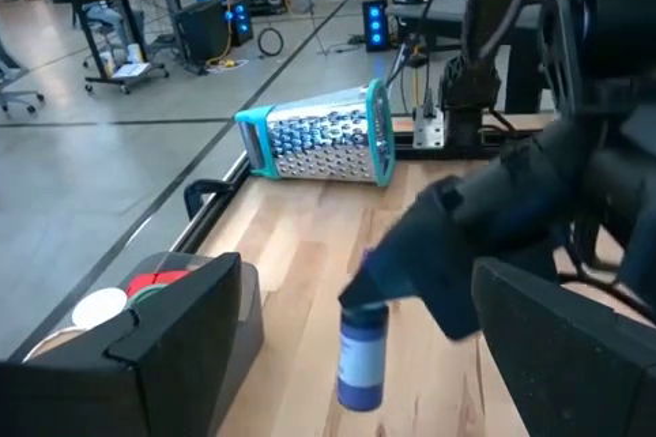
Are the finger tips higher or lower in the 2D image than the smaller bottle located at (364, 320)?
higher

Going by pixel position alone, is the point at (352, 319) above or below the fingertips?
below

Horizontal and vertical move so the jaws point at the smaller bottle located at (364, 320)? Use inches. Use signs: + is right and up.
(1, -5)

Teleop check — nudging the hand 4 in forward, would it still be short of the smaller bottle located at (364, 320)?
yes

